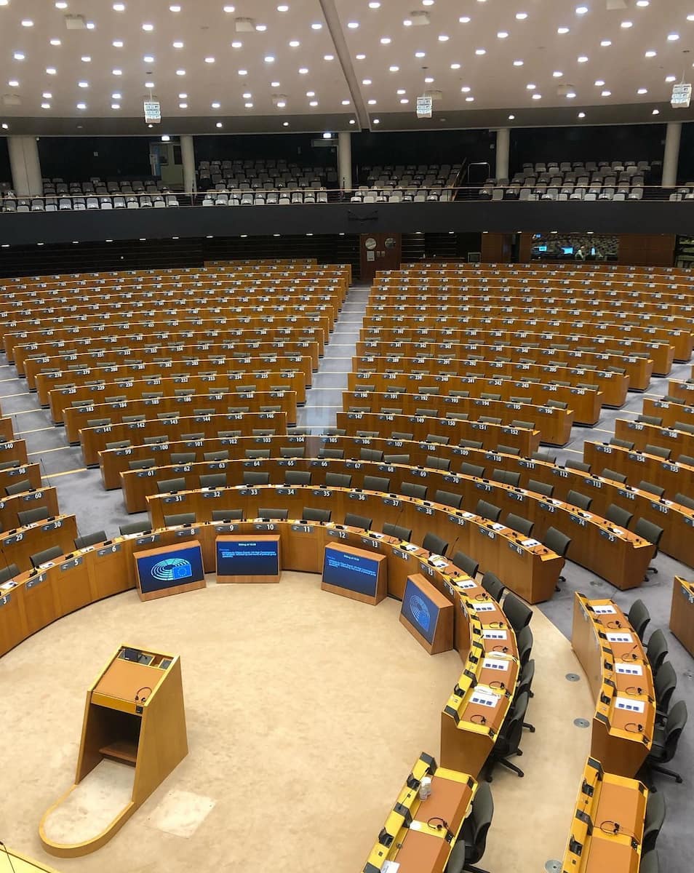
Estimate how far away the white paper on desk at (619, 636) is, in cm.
689.8
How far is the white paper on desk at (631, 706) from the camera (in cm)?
598.4
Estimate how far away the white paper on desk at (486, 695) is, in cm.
627.3
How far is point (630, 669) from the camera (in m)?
6.414
